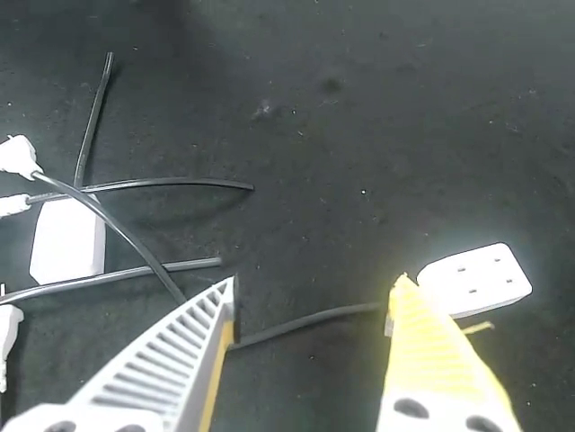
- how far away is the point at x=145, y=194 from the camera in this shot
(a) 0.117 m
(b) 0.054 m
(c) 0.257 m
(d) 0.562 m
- (c) 0.257 m
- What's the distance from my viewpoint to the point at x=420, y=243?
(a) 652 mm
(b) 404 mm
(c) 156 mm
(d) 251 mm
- (d) 251 mm
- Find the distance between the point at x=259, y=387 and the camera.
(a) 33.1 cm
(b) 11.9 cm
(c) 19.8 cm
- (c) 19.8 cm
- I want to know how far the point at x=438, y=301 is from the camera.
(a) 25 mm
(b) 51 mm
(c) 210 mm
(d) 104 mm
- (c) 210 mm
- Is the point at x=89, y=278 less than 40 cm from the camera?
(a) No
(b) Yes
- (b) Yes
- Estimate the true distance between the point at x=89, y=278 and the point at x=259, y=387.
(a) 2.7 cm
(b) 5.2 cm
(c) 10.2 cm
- (c) 10.2 cm
